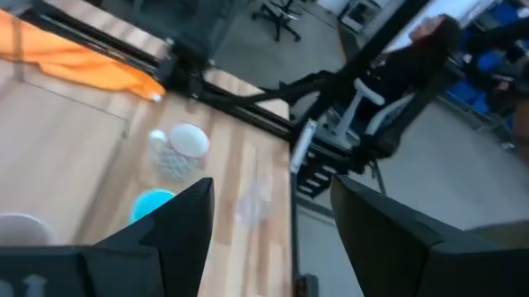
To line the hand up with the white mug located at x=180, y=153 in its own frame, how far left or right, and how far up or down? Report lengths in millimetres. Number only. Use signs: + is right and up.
-126, -150

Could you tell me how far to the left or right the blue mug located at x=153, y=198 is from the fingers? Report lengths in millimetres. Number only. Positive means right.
-160

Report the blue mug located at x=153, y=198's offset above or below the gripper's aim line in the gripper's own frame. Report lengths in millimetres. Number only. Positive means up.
-197

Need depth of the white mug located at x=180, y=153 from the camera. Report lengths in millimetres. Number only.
524

